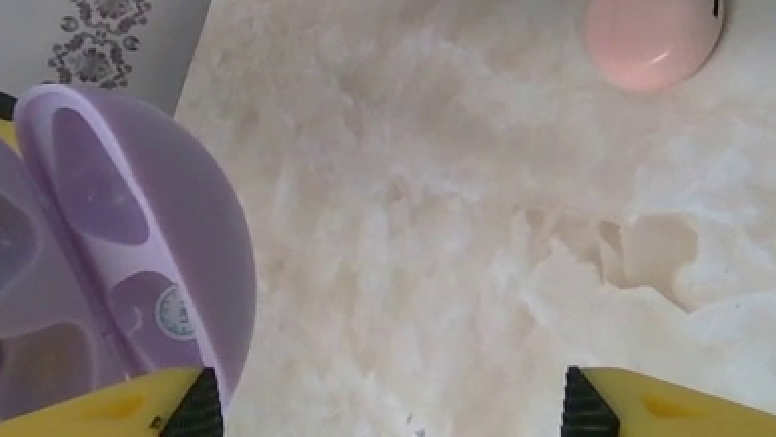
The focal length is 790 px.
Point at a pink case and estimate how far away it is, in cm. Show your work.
Pixel: (652, 17)
Edge pixels: (584, 19), (724, 19)
Span in the image = 724 − 584 = 140 px
Real span ≈ 4.7 cm
Depth = focal length × real span ÷ span in the image = 790 × 4.7 ÷ 140 = 26.5 cm
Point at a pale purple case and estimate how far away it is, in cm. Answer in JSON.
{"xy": [27, 261], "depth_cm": 10.0}
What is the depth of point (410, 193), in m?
0.37
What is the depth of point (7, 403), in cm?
9.7
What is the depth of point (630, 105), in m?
0.28
